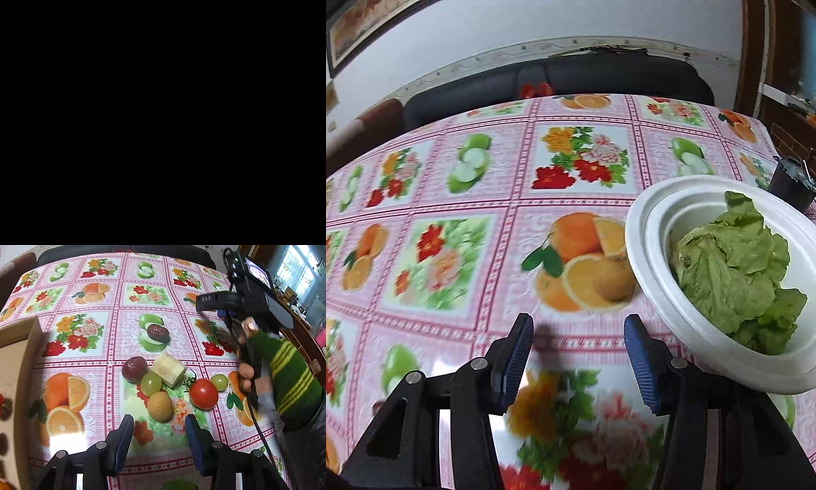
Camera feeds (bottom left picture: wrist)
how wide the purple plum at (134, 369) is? about 24mm
